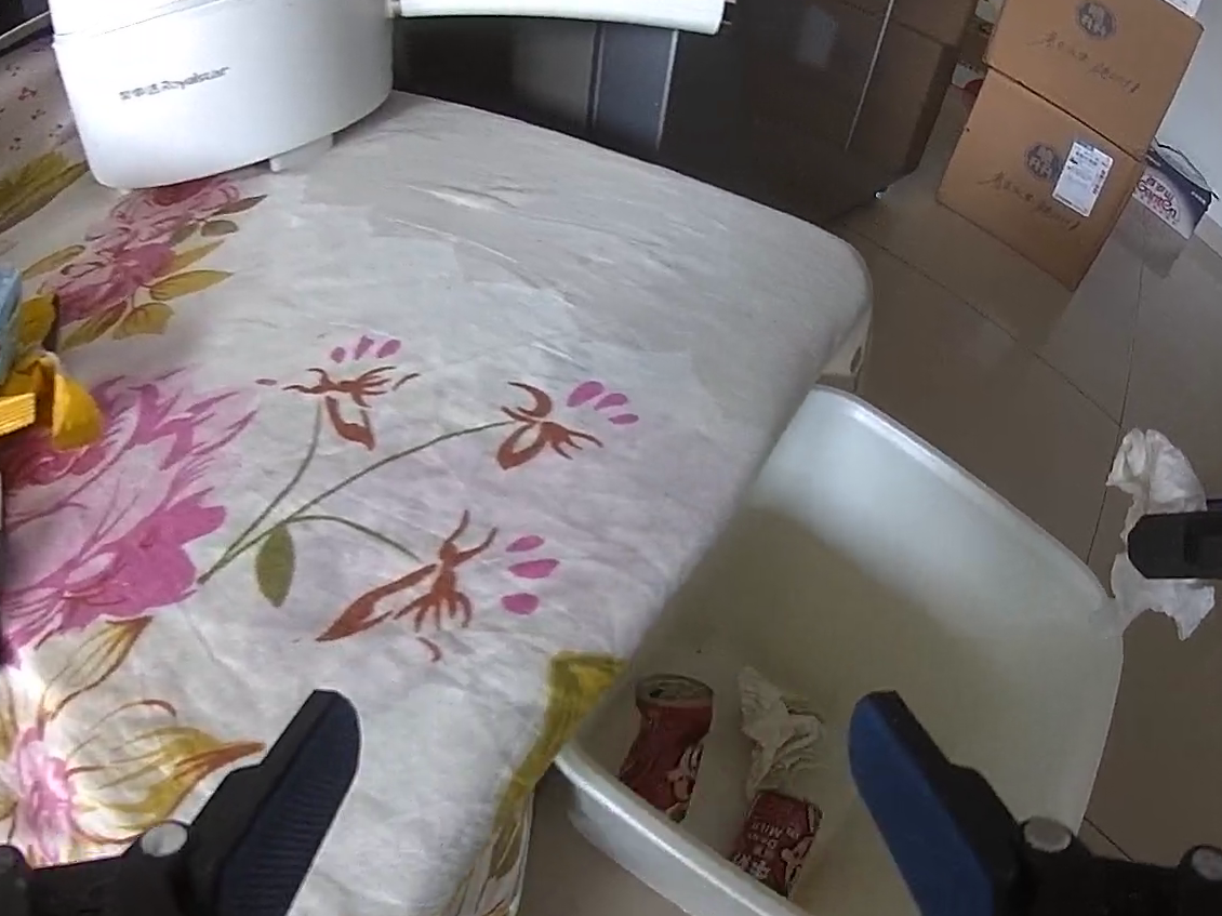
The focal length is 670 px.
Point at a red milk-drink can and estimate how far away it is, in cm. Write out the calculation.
Position in the image: (658, 770)
Edges: (635, 738), (701, 752)
Size in pixels = sqrt((701 - 635)^2 + (752 - 738)^2) = 67 px
Real size: about 4.5 cm
Depth = focal length * real size / size in pixels = 670 * 4.5 / 67 = 45.0 cm
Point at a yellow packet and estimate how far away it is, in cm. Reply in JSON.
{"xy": [68, 424], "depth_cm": 17.5}
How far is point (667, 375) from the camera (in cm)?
23.0
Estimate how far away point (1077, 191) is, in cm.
82.0
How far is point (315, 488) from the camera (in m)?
0.190
